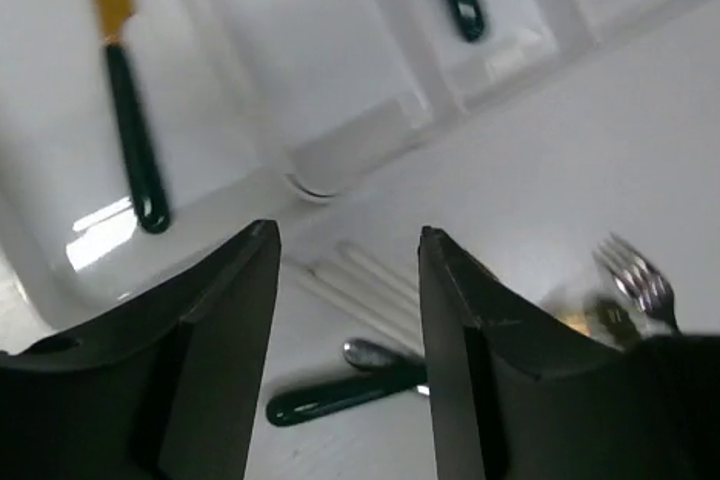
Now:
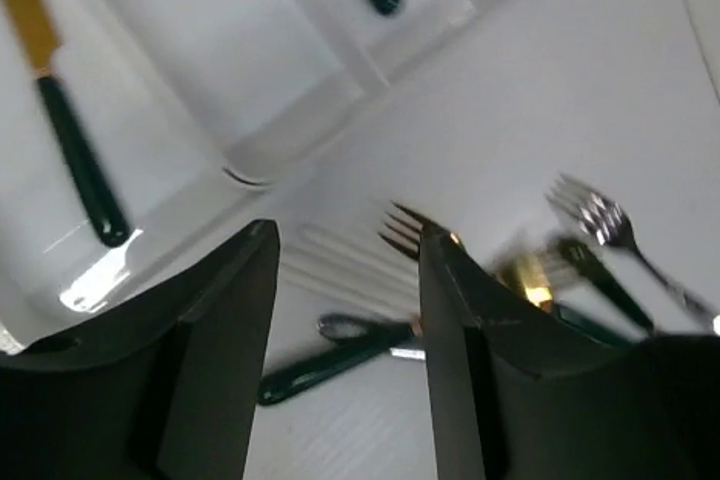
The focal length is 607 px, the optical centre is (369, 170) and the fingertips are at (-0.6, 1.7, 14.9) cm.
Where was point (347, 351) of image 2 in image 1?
[371, 382]
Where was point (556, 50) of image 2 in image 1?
[631, 107]
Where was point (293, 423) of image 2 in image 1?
[303, 448]
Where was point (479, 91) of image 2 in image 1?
[548, 136]
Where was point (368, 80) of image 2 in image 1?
[442, 104]
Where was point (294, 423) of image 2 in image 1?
[304, 448]
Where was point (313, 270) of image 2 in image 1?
[350, 291]
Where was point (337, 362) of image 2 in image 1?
[361, 392]
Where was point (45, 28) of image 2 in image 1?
out of view
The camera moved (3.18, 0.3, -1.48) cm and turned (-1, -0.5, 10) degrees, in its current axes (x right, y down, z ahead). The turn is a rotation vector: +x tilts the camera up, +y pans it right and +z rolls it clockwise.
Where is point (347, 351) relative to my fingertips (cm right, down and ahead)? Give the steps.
Match in image 1: (371, 382)
Lens distortion: small
Corrected for the turn = (371, 382) rotated by (1, 0.5, -10) degrees = (412, 366)
Shift in x = 412 - 347 = 65 px
Pixels from centre = 412 - 369 = 43 px
Depth = (focal length · move right - pixels from centre · move ahead) / shift = (607 · 3.18 - 43 · (-1.48)) / 65 = (1930.26 - (-63.64)) / 65 = 1993.9 / 65 = 30.7 cm
Right of the camera = (x - centre x) · depth / focal length = (347 - 369) · 30.7 / 607 = -1.1 cm
Down from the camera = (y - centre y) · depth / focal length = (351 - 170) · 30.7 / 607 = 9.2 cm
From the fingertips = (right, down, depth) - fingertips = (-1.1, 9.2, 30.7) - (-0.6, 1.7, 14.9) = (-0.5, 7.5, 15.8) cm
Would closing now pinch that exact spot? no
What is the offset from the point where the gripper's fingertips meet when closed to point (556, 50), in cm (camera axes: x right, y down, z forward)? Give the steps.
Match in image 1: (631, 107)
Lens distortion: small
Corrected for the turn = (631, 107) rotated by (1, 0.5, -10) degrees = (622, 51)
Shift in x = 622 - 556 = 66 px
Pixels from centre = 622 - 369 = 253 px
Depth = (focal length · move right - pixels from centre · move ahead) / shift = (607 · 3.18 - 253 · (-1.48)) / 66 = (1930.26 - (-374.44)) / 66 = 2304.7 / 66 = 34.9 cm
Right of the camera = (x - centre x) · depth / focal length = (556 - 369) · 34.9 / 607 = 10.8 cm
Down from the camera = (y - centre y) · depth / focal length = (50 - 170) · 34.9 / 607 = -6.9 cm
From the fingertips = (right, down, depth) - fingertips = (10.8, -6.9, 34.9) - (-0.6, 1.7, 14.9) = (11.4, -8.6, 20.0) cm
Would closing now pinch that exact spot? no
